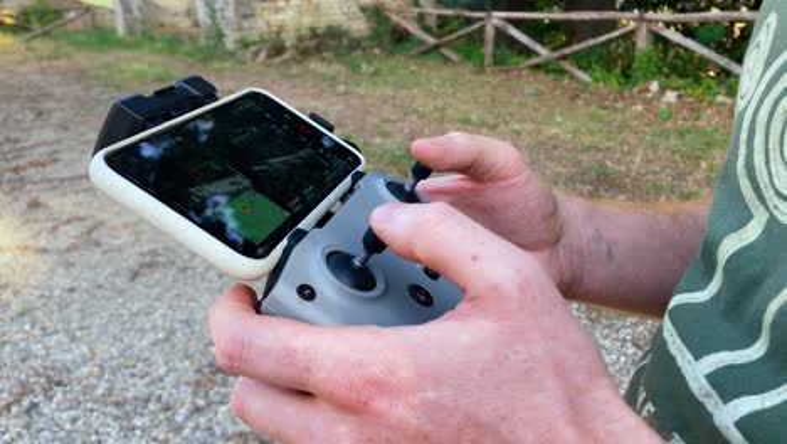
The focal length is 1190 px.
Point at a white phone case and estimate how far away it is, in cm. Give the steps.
Location: (194, 229)
Endpoints: (93, 182), (318, 219)
Size in pixels = √((318 − 93)² + (219 − 182)²) = 228 px
Actual size ≈ 10.8 cm
Distance from the camera = focal length × actual size ÷ size in pixels = 1190 × 10.8 ÷ 228 = 56.4 cm
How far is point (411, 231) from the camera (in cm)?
50.8
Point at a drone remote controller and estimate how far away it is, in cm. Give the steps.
Location: (313, 248)
Endpoints: (108, 116), (444, 311)
Size in pixels = √((444 − 108)² + (311 − 116)²) = 388 px
Actual size ≈ 18.4 cm
Distance from the camera = focal length × actual size ÷ size in pixels = 1190 × 18.4 ÷ 388 = 56.4 cm
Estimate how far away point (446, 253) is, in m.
0.50
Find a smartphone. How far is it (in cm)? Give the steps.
Location: (231, 177)
Endpoints: (93, 180), (362, 167)
Size in pixels = √((362 − 93)² + (180 − 167)²) = 269 px
Actual size ≈ 13.8 cm
Distance from the camera = focal length × actual size ÷ size in pixels = 1190 × 13.8 ÷ 269 = 61.0 cm
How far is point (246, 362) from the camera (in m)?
0.51
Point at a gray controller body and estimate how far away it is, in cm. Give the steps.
Location: (340, 300)
Endpoints: (278, 268), (459, 290)
Size in pixels = √((459 − 278)² + (290 − 268)²) = 182 px
Actual size ≈ 8.4 cm
Distance from the camera = focal length × actual size ÷ size in pixels = 1190 × 8.4 ÷ 182 = 54.9 cm
